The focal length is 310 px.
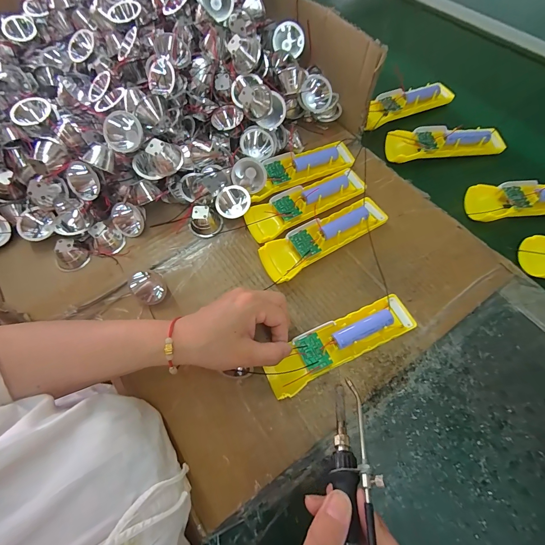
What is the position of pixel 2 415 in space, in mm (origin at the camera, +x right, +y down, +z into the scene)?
(-180, 95, 204)

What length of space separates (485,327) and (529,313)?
0.048 meters

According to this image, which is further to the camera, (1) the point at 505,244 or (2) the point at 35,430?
(1) the point at 505,244

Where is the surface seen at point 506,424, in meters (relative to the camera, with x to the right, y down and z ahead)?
(0.216, 0.141, 0.283)

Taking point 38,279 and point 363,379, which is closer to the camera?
point 363,379

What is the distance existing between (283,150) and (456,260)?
251mm

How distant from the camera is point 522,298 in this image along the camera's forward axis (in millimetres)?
327

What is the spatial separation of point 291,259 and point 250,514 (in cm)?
25.4

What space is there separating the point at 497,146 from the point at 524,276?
0.615 feet

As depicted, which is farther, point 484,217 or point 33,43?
point 33,43

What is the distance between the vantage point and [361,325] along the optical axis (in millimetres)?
305

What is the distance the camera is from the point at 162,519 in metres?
0.204

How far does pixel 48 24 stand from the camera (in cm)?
42.2

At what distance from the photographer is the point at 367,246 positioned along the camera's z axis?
14.68 inches

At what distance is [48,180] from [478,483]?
0.520 metres

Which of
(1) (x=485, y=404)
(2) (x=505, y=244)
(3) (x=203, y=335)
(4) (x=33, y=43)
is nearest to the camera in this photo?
(3) (x=203, y=335)

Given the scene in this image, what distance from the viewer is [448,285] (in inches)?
13.28

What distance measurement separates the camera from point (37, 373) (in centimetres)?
25.0

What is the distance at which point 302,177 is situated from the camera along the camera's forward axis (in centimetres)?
39.8

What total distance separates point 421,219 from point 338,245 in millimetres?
115

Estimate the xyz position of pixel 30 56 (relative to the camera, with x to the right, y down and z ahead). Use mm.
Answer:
(-350, -312, 441)

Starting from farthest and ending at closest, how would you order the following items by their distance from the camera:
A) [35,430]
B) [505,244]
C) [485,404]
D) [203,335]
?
1. [505,244]
2. [485,404]
3. [203,335]
4. [35,430]

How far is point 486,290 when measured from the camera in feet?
1.084
